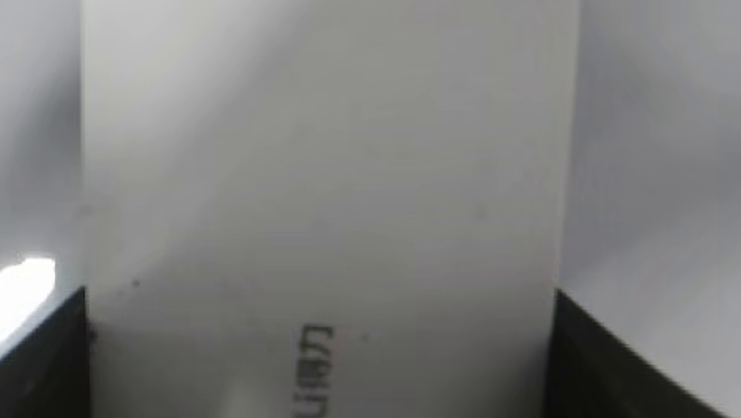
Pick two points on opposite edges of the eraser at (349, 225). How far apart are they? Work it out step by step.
True size ≈ 5.8 cm
Endpoints: (87, 225), (561, 225)
Size in the image = 561 - 87 = 474 px
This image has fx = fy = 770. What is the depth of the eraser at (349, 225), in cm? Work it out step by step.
Distance from the camera = focal length * true size / size in the image = 770 * 5.8 / 474 = 9.4 cm
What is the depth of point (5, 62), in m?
0.131
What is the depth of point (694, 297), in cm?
15.6
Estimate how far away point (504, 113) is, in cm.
9.2
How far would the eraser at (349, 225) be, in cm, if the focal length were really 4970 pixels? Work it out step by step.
Distance from the camera = focal length * true size / size in the image = 4970 * 5.8 / 474 = 60.8 cm
